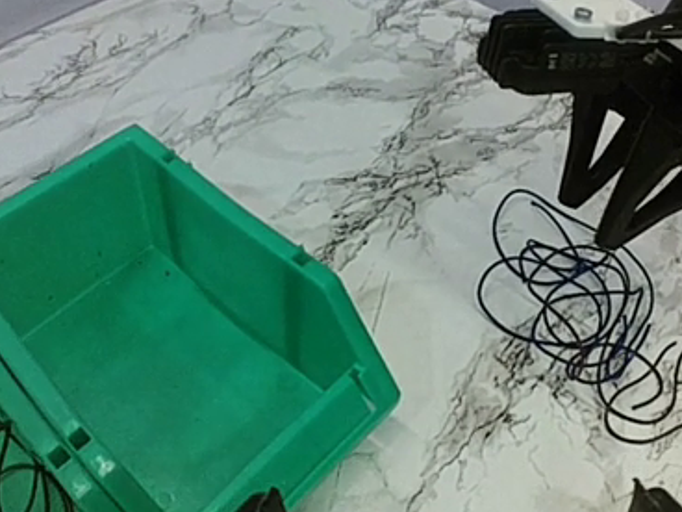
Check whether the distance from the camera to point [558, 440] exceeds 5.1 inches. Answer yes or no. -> Yes
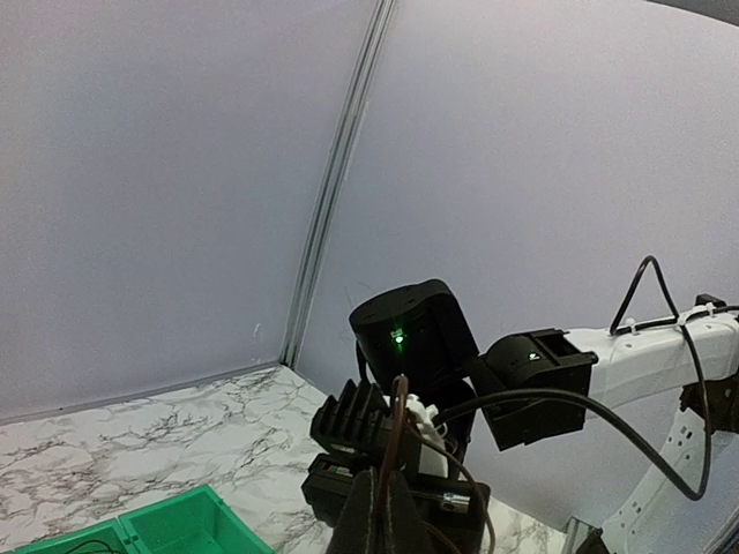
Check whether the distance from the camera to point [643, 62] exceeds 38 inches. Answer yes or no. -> No
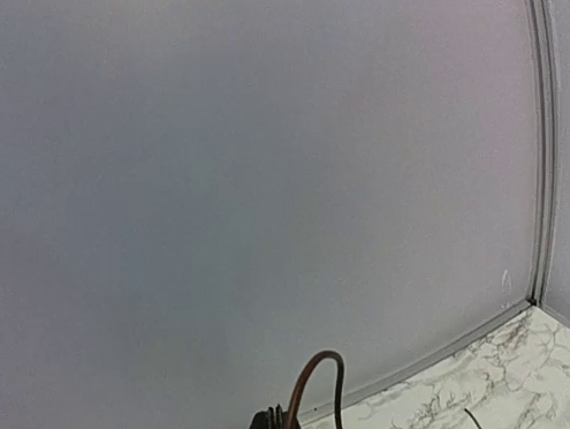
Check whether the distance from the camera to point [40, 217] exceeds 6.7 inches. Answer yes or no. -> Yes
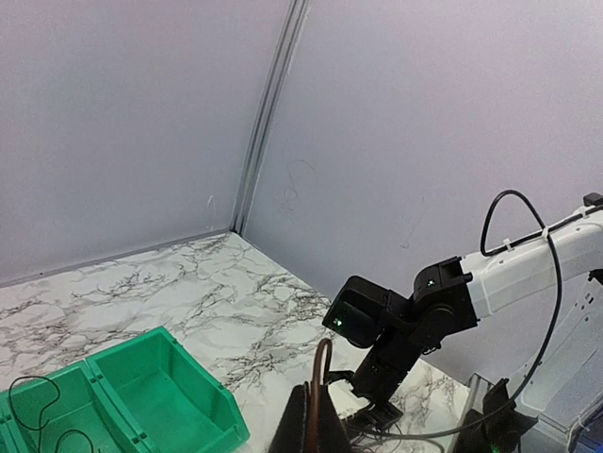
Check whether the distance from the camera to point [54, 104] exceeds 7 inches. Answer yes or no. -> Yes
